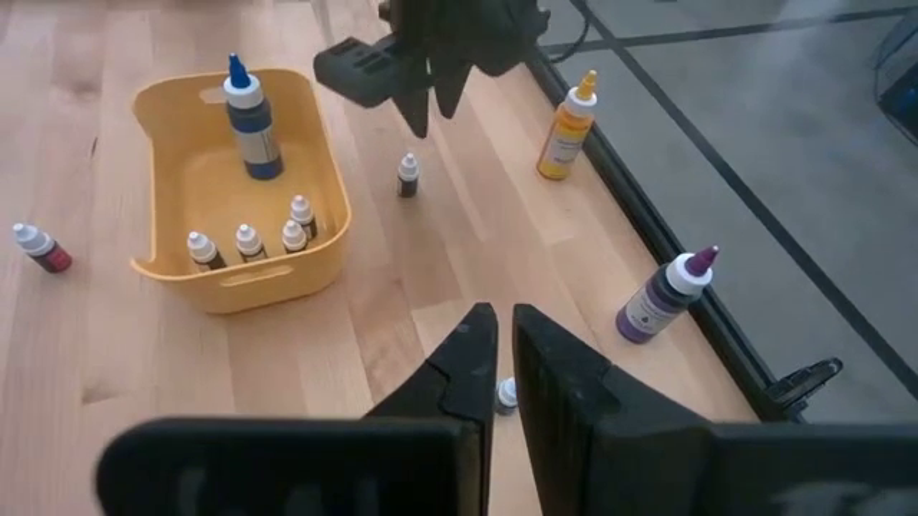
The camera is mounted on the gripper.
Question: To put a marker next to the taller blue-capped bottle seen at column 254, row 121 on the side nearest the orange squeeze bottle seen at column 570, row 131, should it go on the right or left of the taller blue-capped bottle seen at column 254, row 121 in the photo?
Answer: Right

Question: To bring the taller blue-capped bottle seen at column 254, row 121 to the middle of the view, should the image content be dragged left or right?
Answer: Right

